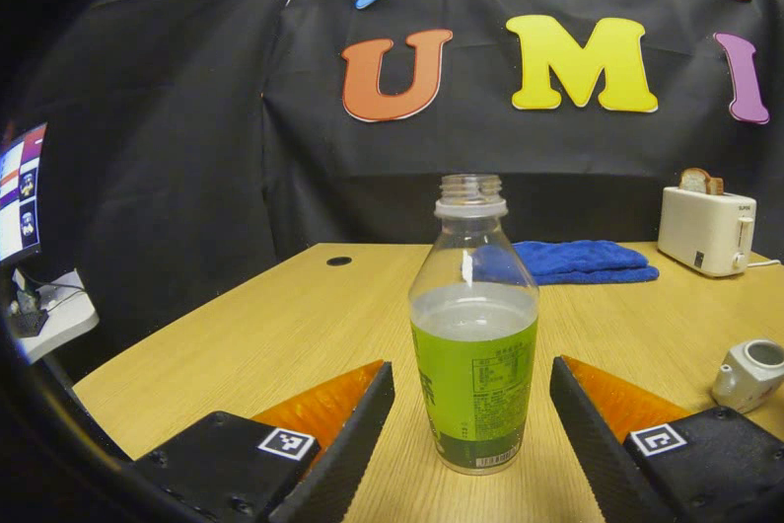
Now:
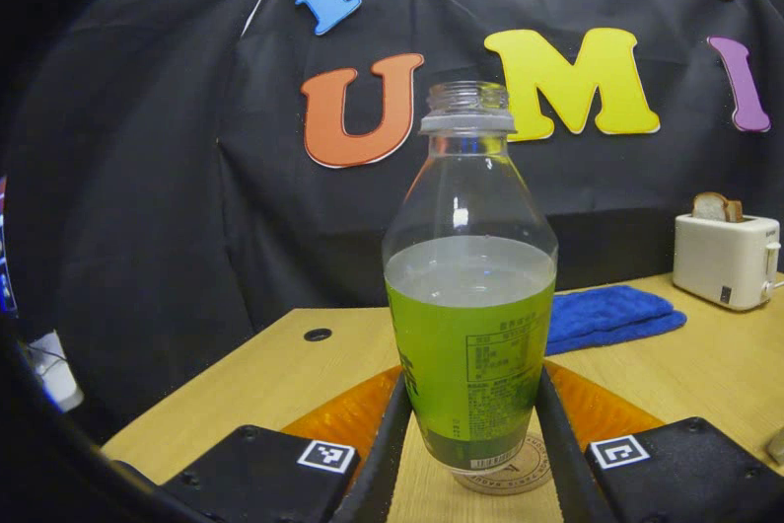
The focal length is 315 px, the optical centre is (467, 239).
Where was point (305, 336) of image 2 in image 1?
[326, 262]
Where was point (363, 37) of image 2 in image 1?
[399, 12]
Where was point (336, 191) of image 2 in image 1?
[368, 141]
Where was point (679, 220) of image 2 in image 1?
[667, 190]
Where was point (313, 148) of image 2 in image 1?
[349, 104]
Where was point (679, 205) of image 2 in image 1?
[669, 178]
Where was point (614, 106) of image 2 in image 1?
[617, 86]
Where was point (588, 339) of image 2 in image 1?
[567, 277]
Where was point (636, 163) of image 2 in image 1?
[632, 137]
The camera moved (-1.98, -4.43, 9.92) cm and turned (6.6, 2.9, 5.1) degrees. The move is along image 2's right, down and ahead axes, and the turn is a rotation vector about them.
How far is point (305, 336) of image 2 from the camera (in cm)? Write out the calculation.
Same point in image 1: (326, 262)
Lens distortion: too large to triangulate
Depth by eye ≈ 47.6 cm
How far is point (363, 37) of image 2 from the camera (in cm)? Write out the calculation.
Same point in image 1: (399, 12)
Lens distortion: too large to triangulate
Depth by eye ≈ 58.4 cm
